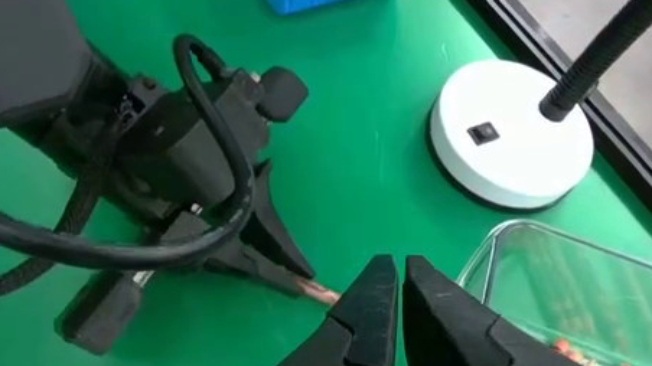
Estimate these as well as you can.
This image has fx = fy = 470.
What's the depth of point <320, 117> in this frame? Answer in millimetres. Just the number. 363
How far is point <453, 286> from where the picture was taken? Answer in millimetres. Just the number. 86
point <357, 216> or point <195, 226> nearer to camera point <195, 226>
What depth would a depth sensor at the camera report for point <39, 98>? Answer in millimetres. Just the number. 152
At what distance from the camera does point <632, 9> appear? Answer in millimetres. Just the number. 272
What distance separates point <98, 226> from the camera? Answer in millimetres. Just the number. 301
